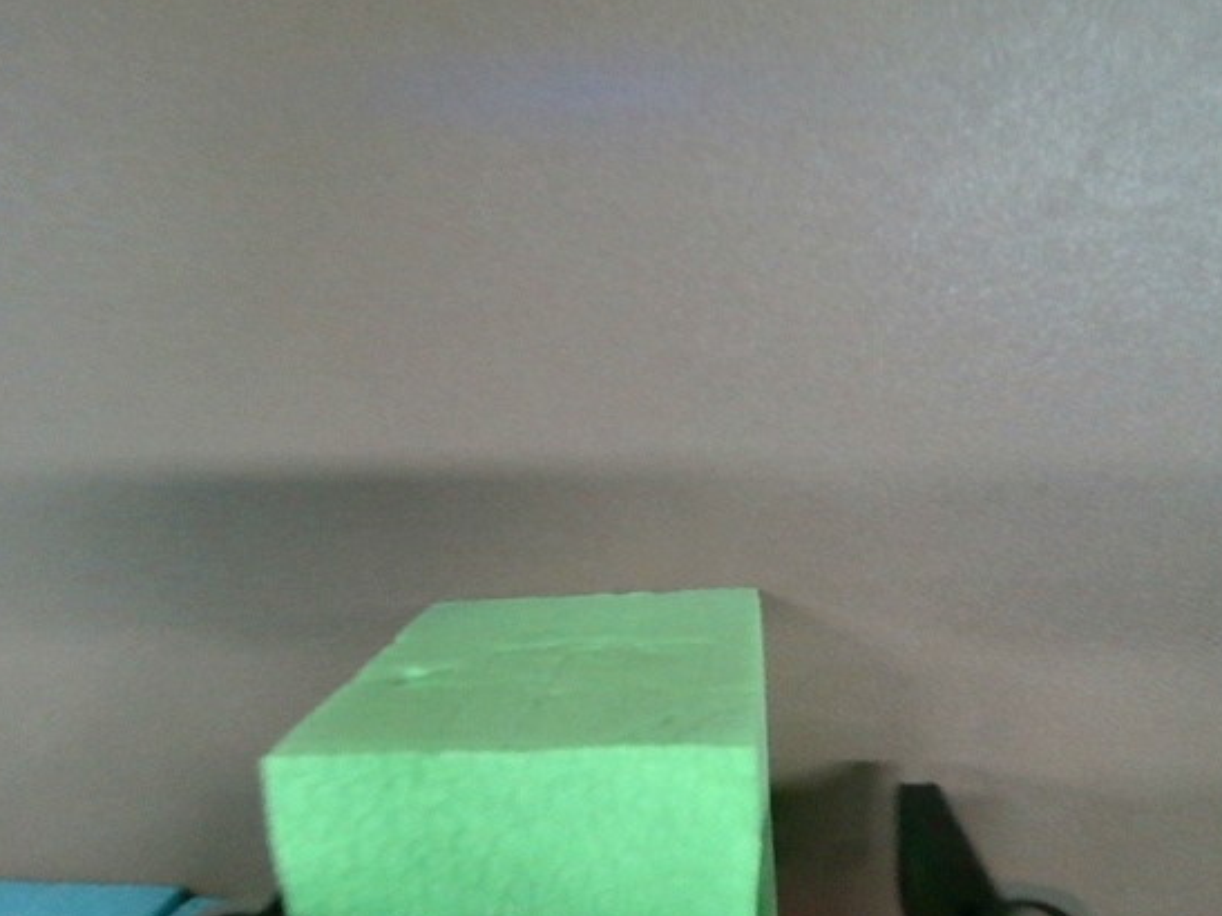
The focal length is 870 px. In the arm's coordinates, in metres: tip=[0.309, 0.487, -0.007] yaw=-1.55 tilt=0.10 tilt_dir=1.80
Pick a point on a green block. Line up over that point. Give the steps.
Green block: pixel (517, 818)
Going straight down, the gripper lands at: (656, 800)
Error right in the image ≈ -0.006 m
Error up in the image ≈ 0.028 m (measured in the arm's xy plane; from this camera angle, the point appears below the landing spot)
Image right, in the arm's axes = (cos(yaw), sin(yaw)) = (cos(-1.55), sin(-1.55)) = (0.021, -1.000)
Image up, in the arm's axes = (-sin(yaw), cos(yaw)) = (1.000, 0.021)
Move = error right × image right + error up × image up = -0.006 × (0.021, -1.000) + 0.028 × (1.000, 0.021) = (0.028, 0.007) m
Target = tip + move = (0.309, 0.487) + (0.028, 0.007) = (0.337, 0.494) m
Length of the move = √(0.028² + 0.007²) = 0.029 m
Lined up before moving (within 0.02 m)? 0.029 ≥ 0.02, so no
